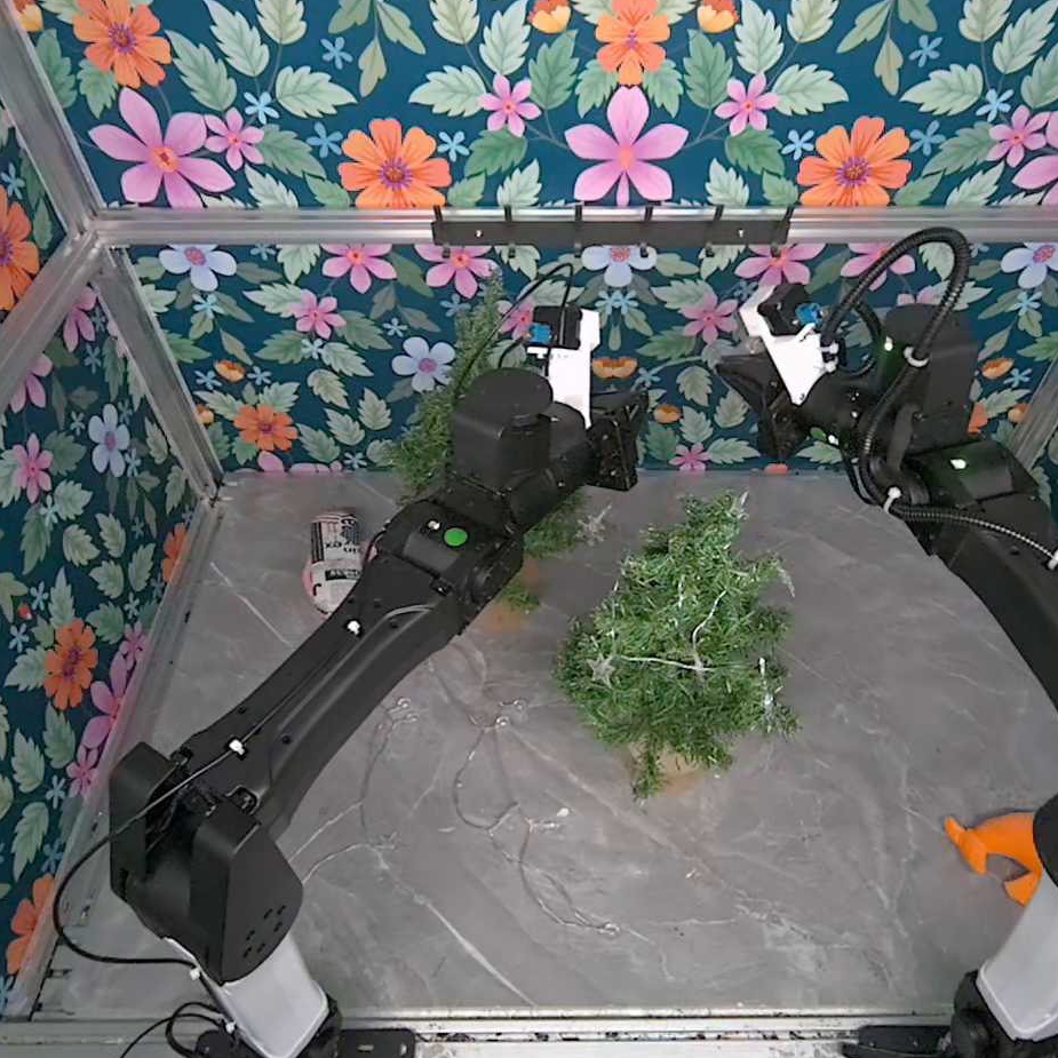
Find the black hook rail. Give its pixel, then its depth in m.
(720, 231), 0.934 m
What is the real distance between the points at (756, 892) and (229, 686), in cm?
65.7
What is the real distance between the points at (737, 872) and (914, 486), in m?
0.478
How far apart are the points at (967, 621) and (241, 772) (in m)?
0.923
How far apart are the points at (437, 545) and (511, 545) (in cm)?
5.1
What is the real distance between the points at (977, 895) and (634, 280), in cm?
78.2
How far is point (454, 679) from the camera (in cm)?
101.4
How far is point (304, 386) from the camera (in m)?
1.143
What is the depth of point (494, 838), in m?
0.895
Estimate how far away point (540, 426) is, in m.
0.562
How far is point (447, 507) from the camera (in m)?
0.601
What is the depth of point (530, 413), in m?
0.547
